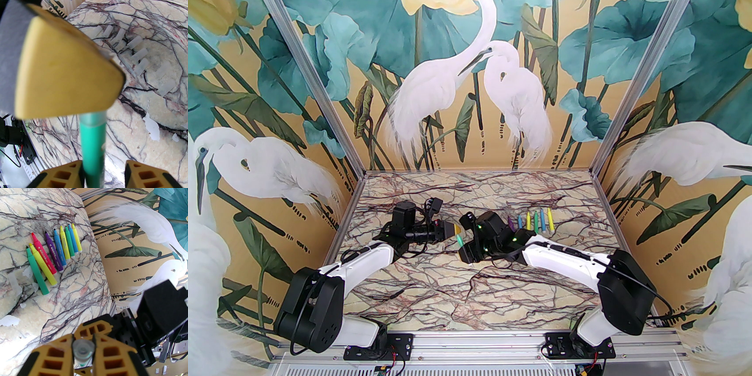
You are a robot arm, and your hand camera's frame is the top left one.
sideways offset of the green pen seen at [92, 135] from fingertips ... 9 millimetres left.
EE vertical move in image to aim at the green pen seen at [92, 135] ... Up.
